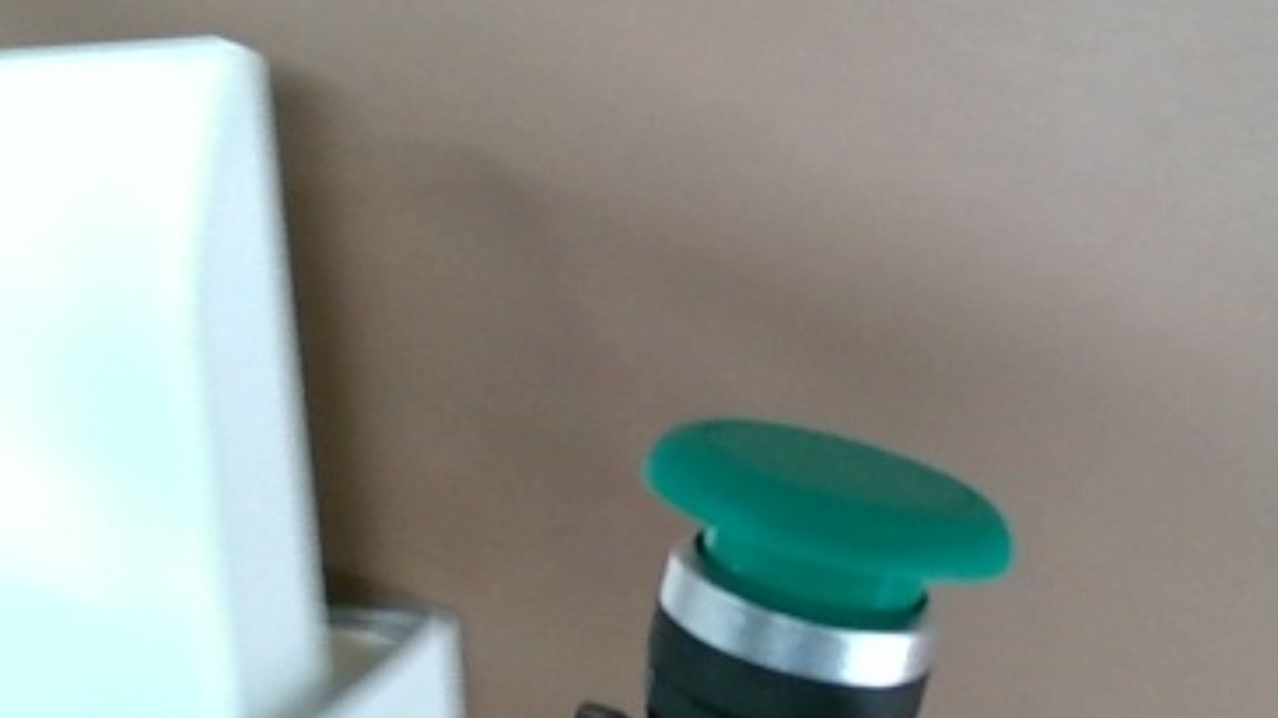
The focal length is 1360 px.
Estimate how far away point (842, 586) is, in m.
0.13
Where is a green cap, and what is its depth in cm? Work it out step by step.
Pixel: (828, 527)
Edges: (649, 480), (997, 575)
Apparent size = sqrt((997 - 649)**2 + (575 - 480)**2) = 361 px
Actual size ~ 3.6 cm
Depth = focal length * actual size / apparent size = 1360 * 3.6 / 361 = 13.6 cm
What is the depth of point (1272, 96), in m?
0.45
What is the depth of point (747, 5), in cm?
46.5
